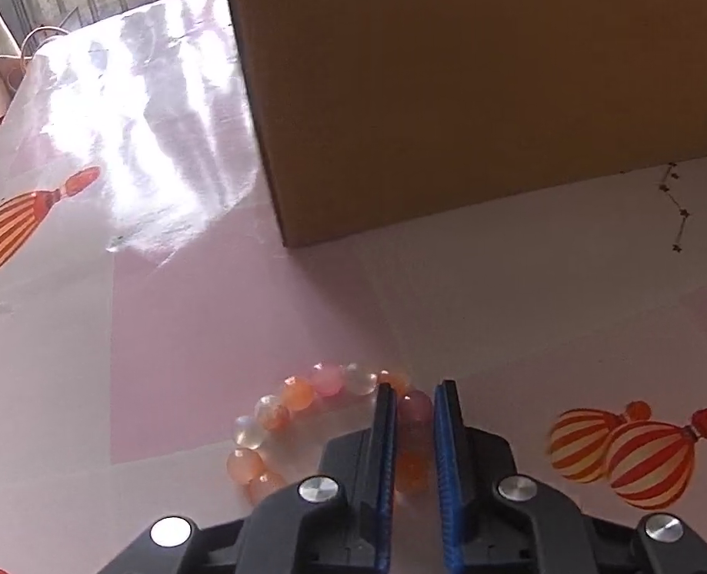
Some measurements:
Point to the pink checked tablecloth, then give the depth in cm. Not visible? Then just say 'unknown'. -> (177, 337), 15.6 centimetres
Which is nearer to us in this shot, point (483, 475) or point (101, 509)? -> point (483, 475)
